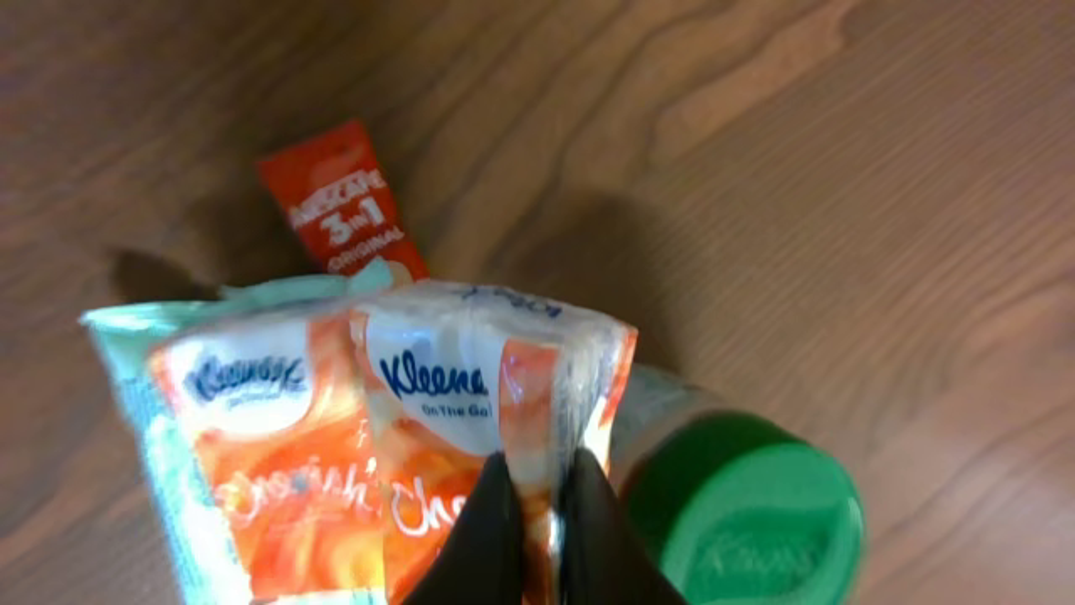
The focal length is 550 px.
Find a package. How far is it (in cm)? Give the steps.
Position in the image: (323, 177)
Endpoints: (300, 237), (393, 197)
Size in the image = √((393 − 300)² + (237 − 197)²) = 101 px
True size ≈ 3.0 cm
Distance = focal length × true size / size in the image = 550 × 3.0 / 101 = 16.3 cm
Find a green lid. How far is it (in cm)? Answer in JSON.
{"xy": [744, 510], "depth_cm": 13.5}
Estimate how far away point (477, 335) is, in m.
0.095
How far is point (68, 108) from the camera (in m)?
0.153
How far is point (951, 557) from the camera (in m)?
0.295
